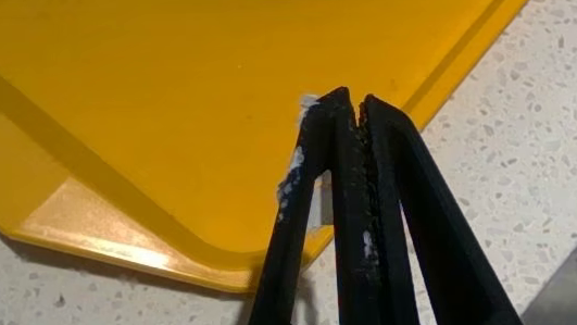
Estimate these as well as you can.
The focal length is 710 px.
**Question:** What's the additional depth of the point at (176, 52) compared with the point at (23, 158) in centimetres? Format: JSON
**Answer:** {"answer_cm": 4.9}

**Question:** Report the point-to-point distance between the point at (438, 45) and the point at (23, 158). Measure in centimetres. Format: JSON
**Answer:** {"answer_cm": 15.3}

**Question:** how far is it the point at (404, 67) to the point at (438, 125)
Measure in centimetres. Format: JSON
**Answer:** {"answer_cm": 2.7}

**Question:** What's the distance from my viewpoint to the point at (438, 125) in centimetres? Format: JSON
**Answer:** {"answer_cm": 25.3}

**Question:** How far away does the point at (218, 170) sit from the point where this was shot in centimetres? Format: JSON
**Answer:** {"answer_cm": 24.8}

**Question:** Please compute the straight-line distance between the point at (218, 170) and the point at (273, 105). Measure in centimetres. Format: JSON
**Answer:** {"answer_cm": 3.1}

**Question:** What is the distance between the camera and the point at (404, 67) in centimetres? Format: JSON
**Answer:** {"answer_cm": 26.3}

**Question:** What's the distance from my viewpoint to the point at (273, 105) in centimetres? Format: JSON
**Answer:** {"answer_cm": 25.8}

